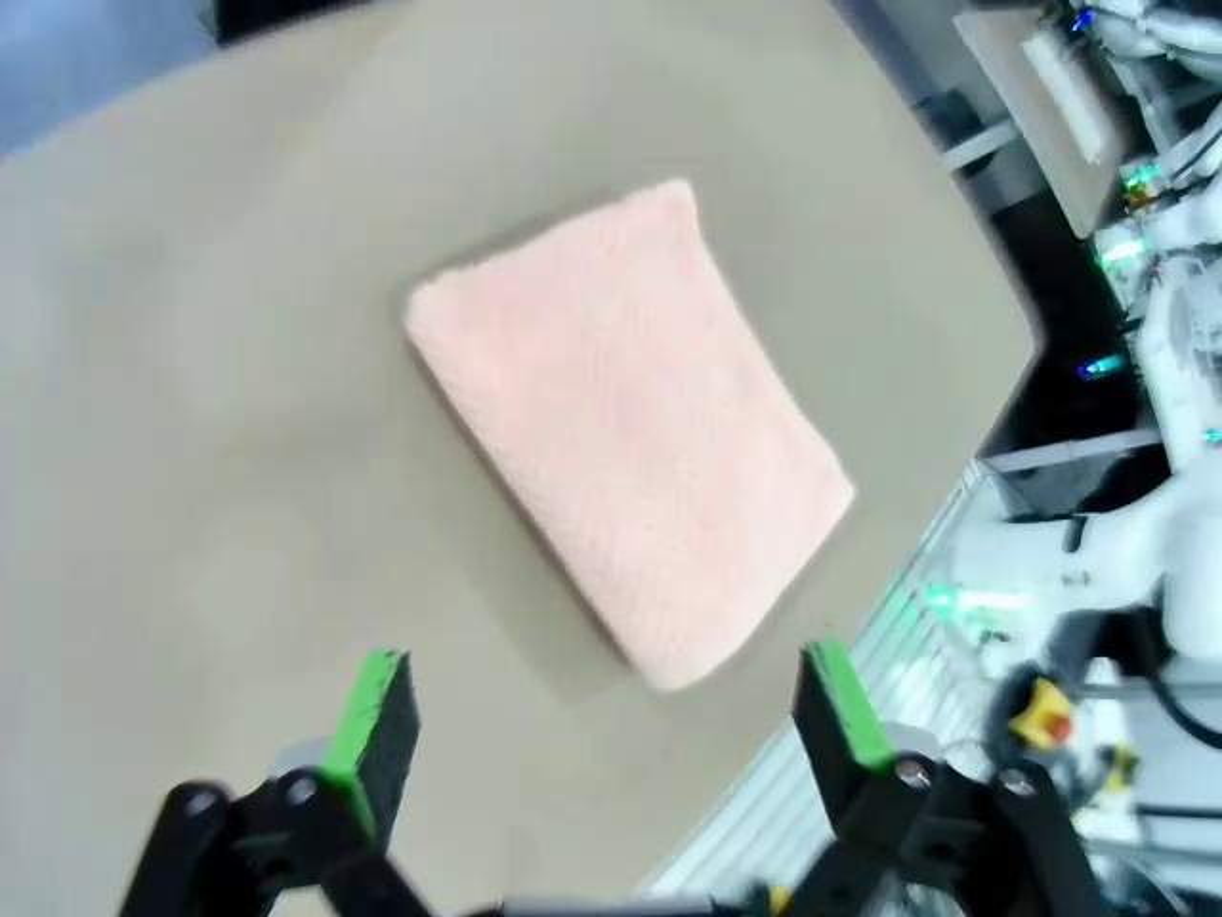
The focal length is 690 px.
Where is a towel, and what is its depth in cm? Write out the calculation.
Position in the image: (596, 354)
Opposite edges: (536, 237), (750, 633)
Size in the image = sqrt((750 - 536)^2 + (633 - 237)^2) = 450 px
Physical size: about 25.4 cm
Distance = focal length * physical size / size in the image = 690 * 25.4 / 450 = 38.9 cm
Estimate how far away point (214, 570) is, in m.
0.303
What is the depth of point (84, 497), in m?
0.274
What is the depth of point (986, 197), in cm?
193.5
